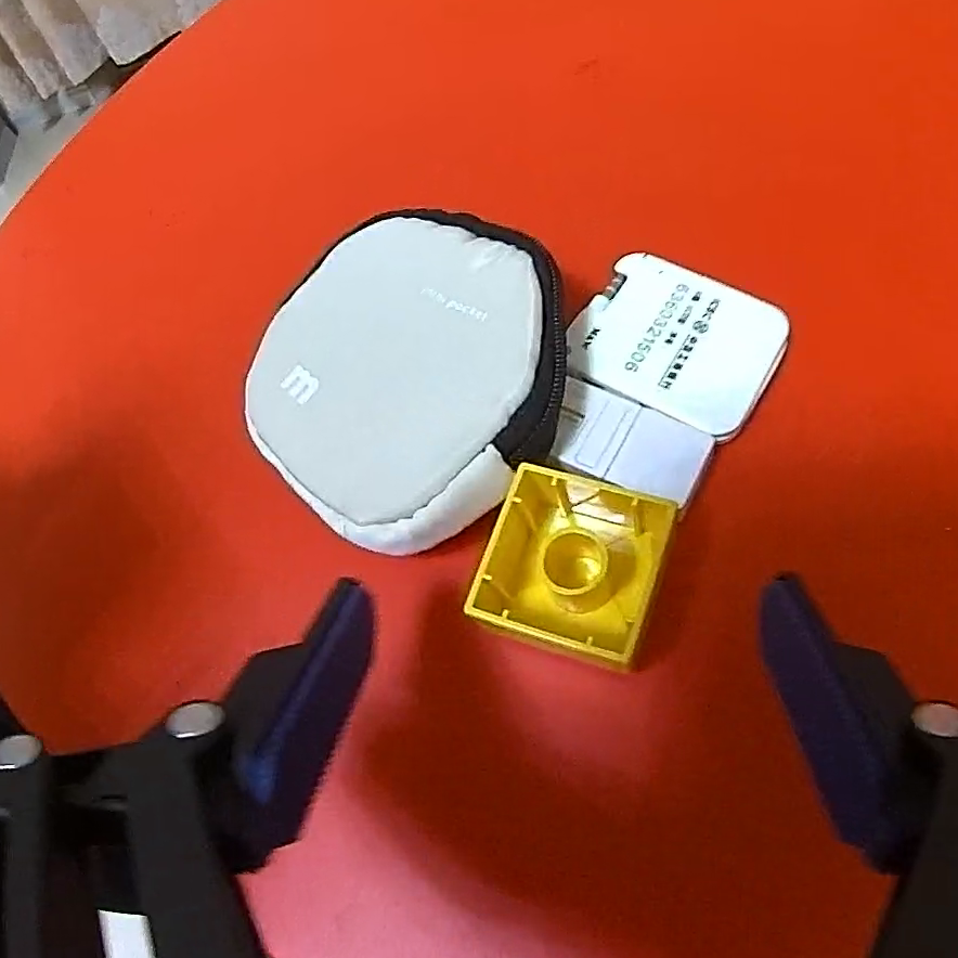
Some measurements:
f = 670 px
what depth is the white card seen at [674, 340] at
15.4 cm

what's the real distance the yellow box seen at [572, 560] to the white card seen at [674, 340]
6.0 cm

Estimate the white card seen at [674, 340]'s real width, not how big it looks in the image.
4.7 cm

